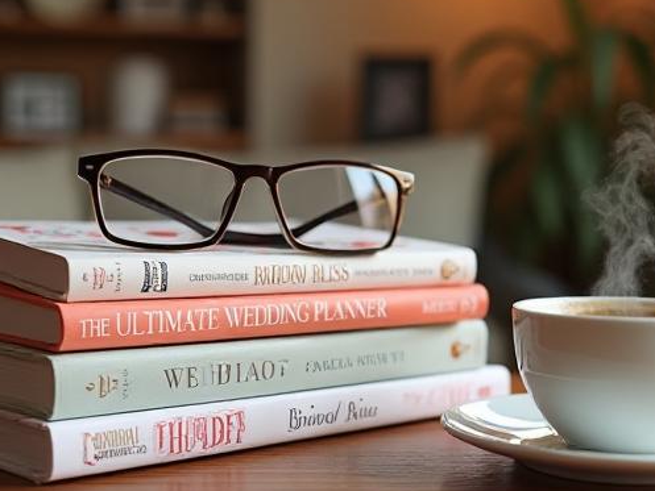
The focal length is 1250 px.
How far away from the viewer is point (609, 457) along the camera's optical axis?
708mm

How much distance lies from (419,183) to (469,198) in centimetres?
14

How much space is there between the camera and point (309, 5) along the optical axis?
393cm

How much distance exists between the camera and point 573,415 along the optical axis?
74 cm

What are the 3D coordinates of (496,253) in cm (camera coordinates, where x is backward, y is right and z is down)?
(-286, 39, 2)

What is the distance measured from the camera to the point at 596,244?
3152 millimetres

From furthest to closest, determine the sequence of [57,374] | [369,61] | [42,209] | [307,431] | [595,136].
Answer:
[369,61], [595,136], [42,209], [307,431], [57,374]

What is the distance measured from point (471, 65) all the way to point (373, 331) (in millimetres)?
3201

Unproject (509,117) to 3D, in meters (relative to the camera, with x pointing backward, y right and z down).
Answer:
(-3.87, 0.57, -0.40)

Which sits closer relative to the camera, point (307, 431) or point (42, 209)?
point (307, 431)

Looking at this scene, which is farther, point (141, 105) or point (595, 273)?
point (141, 105)

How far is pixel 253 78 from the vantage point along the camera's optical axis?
3.90 metres

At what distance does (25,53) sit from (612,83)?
193cm

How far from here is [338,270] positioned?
88 centimetres

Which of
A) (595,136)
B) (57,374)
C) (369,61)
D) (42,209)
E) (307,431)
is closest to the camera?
(57,374)

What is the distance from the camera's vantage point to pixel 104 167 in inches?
34.0

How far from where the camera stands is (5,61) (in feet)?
13.4

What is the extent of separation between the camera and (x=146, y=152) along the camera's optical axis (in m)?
0.84

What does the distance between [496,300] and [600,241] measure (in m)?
0.67

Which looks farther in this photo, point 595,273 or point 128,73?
point 128,73

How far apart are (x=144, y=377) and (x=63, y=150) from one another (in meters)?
2.02

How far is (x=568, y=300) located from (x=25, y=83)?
3.41m

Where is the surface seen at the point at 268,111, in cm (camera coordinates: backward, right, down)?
(-390, -19, -42)
